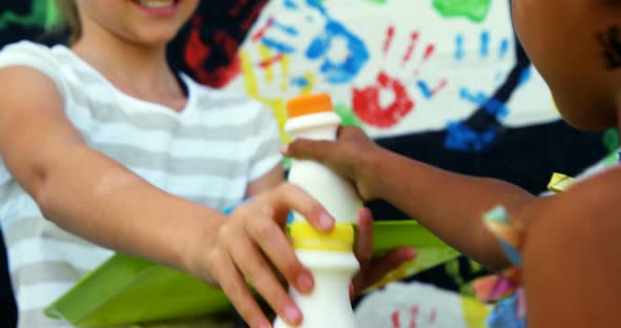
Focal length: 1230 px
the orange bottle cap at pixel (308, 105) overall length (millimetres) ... 39
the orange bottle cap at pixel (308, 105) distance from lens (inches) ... 42.1
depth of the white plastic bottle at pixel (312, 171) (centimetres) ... 106.2
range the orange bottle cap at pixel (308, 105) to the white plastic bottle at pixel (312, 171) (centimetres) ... 5.8
